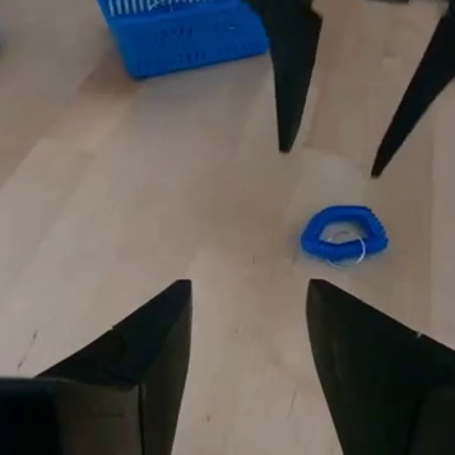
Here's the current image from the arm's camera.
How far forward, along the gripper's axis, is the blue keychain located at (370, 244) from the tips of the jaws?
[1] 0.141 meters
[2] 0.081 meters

1

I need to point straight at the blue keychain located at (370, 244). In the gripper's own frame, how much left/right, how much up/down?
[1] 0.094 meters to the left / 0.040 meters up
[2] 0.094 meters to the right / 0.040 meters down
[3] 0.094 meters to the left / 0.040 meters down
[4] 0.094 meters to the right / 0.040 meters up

2

